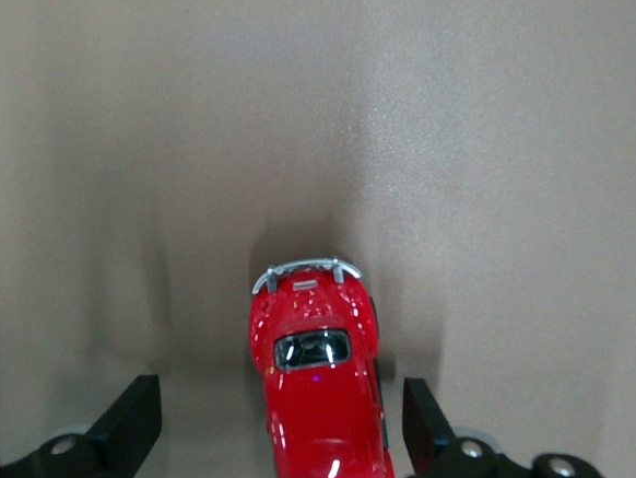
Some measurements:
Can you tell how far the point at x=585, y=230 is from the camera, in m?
About 0.164 metres

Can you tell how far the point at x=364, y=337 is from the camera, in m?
About 0.140 metres

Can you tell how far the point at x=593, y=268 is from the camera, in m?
About 0.166 metres

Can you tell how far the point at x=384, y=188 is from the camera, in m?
About 0.160 metres

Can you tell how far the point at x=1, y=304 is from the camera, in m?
About 0.164 metres

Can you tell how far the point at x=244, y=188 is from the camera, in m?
About 0.159 metres

